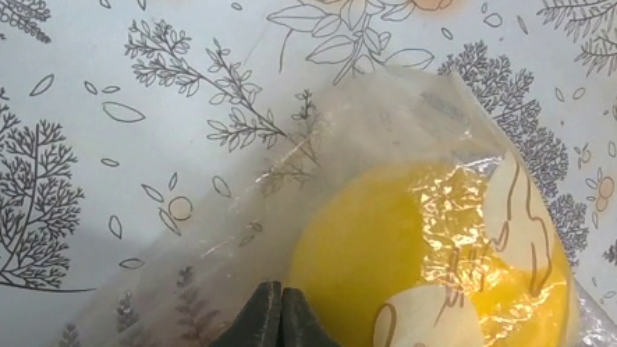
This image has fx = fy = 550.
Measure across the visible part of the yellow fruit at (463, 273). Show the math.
True size ~ 7.1 cm
Edge pixels: (290, 277), (568, 272)
Apparent size = sqrt((568 - 290)**2 + (277 - 272)**2) = 278 px
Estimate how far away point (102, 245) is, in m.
0.155
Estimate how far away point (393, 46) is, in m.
0.181
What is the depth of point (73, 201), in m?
0.148
